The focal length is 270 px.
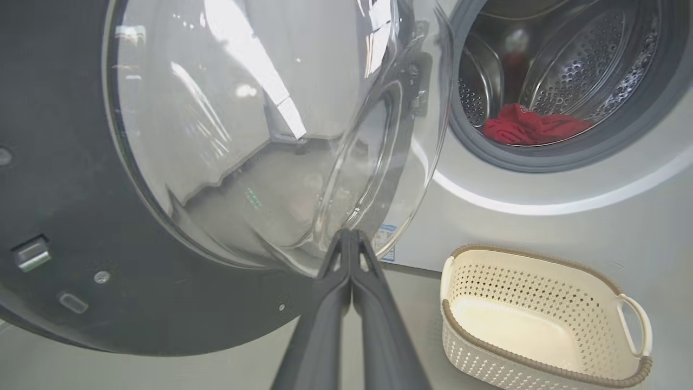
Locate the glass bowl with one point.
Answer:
[244,135]

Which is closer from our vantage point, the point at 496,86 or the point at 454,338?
the point at 454,338

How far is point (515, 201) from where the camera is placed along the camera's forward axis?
0.456 metres

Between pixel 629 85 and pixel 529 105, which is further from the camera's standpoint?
pixel 529 105

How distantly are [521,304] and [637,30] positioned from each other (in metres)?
0.588

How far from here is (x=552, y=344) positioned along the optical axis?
45.1 centimetres

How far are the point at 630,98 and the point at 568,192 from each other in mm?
156

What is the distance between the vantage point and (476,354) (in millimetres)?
341

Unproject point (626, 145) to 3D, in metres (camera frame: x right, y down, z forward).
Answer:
(0.396, -0.059, 0.361)

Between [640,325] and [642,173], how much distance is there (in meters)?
0.213

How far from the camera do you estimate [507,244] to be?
0.491 m

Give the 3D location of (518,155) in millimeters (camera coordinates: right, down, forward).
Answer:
(275, -51, 422)

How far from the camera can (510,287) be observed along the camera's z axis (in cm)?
50.7

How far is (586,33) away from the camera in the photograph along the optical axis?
1.739 ft

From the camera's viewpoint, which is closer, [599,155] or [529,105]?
[599,155]

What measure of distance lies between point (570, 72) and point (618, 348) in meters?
0.540

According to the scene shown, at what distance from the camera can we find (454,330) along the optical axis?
0.353 meters

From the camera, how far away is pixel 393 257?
0.613 meters
